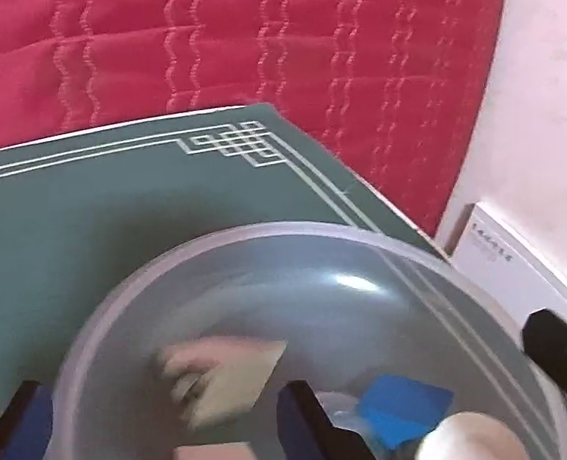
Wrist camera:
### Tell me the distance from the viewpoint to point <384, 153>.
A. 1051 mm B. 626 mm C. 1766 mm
B

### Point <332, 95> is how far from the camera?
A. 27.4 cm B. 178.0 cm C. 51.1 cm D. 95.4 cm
C

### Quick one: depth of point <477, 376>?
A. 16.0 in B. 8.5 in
B

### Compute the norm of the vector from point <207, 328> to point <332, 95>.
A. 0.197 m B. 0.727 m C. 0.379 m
C

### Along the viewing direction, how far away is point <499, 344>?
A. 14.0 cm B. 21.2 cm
B

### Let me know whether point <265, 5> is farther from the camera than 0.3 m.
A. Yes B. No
A

